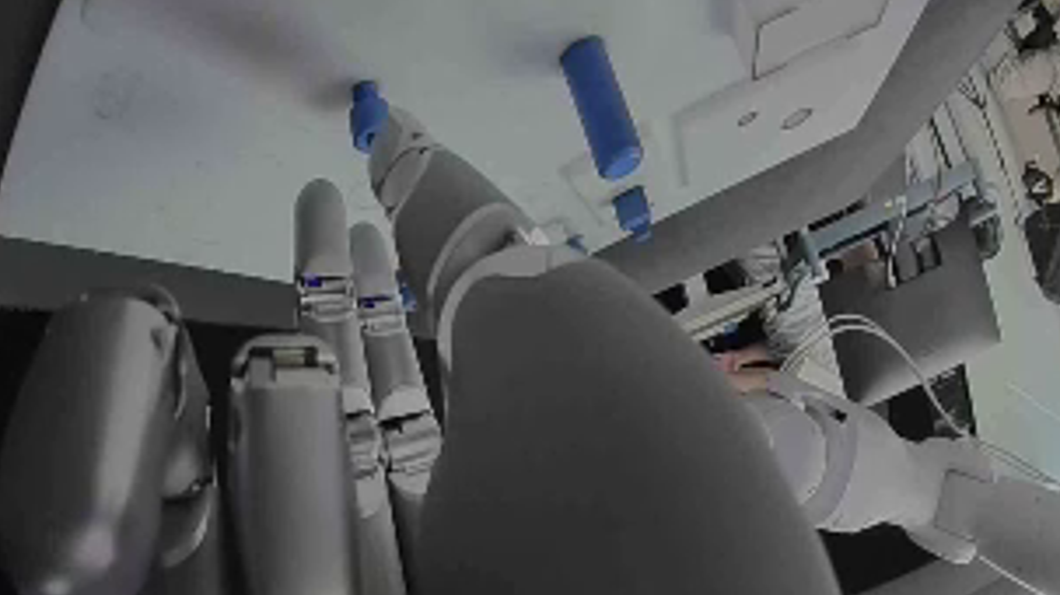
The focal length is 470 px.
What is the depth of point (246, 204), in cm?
19.1
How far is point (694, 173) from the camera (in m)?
0.30
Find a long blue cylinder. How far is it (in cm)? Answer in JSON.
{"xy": [606, 124], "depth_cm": 13.7}
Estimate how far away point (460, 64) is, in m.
0.15
